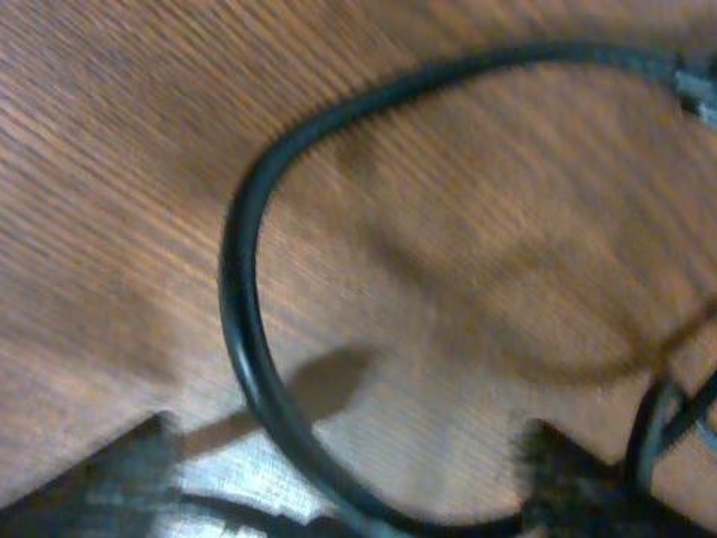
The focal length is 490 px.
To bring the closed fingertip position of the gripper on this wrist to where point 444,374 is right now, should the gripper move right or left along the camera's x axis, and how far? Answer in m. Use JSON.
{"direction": "right", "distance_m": 0.024}

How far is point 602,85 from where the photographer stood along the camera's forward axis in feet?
0.396

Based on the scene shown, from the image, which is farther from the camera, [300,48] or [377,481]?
[377,481]

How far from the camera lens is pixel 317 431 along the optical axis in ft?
0.405

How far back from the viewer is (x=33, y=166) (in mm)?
91

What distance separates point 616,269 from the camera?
0.137 metres

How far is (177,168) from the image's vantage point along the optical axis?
9.9 cm

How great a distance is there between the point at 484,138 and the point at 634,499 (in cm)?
8.1

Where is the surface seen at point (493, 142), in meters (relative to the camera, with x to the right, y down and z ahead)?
(0.032, -0.030, 0.116)

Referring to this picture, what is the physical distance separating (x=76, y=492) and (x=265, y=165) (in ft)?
0.216

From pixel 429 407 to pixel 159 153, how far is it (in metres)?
0.091

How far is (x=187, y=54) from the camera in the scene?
0.094 meters

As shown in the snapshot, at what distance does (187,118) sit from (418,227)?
56mm

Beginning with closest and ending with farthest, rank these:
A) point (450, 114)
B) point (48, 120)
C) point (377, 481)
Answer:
1. point (48, 120)
2. point (450, 114)
3. point (377, 481)

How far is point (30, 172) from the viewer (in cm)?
9.2

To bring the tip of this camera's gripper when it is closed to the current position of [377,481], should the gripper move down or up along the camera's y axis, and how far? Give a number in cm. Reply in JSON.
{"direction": "down", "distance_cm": 2.5}

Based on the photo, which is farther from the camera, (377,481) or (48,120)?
(377,481)

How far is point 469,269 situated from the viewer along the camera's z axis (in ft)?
0.405

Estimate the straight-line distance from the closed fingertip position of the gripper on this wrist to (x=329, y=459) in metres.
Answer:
0.033

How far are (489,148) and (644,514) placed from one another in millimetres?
82

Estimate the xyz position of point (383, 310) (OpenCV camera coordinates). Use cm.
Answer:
(0.6, 1.0, 12.0)

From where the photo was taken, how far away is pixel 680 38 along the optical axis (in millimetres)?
123

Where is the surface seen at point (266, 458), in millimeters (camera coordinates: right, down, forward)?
(-23, 47, 121)

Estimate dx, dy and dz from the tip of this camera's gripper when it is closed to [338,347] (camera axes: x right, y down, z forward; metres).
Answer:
(-0.004, -0.015, 0.024)

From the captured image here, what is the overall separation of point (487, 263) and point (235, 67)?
0.246ft

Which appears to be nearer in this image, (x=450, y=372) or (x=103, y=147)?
(x=103, y=147)

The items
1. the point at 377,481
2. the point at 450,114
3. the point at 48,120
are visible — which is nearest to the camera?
the point at 48,120
